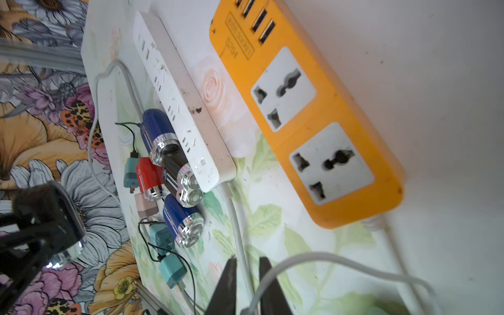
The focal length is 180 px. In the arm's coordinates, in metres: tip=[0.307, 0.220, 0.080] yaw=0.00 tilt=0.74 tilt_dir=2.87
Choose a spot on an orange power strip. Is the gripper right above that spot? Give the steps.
Orange power strip: pixel (314, 122)
Where the gripper would land: (305, 211)
Gap right in the image ≈ 0.012 m
Gap up in the image ≈ 0.069 m
Image right, in the arm's axes = (cos(yaw), sin(yaw)) = (cos(0.00), sin(0.00)) = (1.000, 0.000)
Image up, in the arm's axes = (-sin(yaw), cos(yaw)) = (0.000, 1.000)
Move = gap right × image right + gap up × image up = 0.012 × (1.000, 0.000) + 0.069 × (0.000, 1.000) = (0.012, 0.069) m
Goal = tip + move = (0.307, 0.220) + (0.012, 0.069) = (0.319, 0.289) m
Distance to move = √(0.012² + 0.069²) = 0.070 m
Lined up (within 0.02 m)? 0.070 ≥ 0.02, so no
